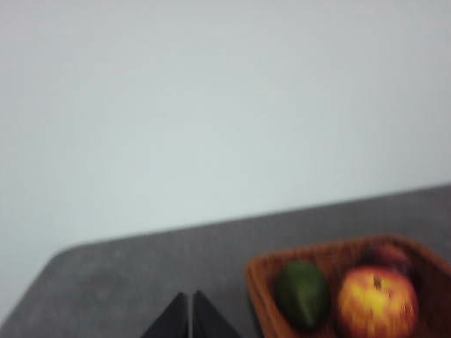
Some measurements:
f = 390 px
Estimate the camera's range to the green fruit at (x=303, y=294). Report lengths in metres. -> The z-distance from the camera to the green fruit at (x=303, y=294) is 0.392 metres.
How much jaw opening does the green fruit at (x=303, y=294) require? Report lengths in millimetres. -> Width-wise, the green fruit at (x=303, y=294) comes in at 55 millimetres.
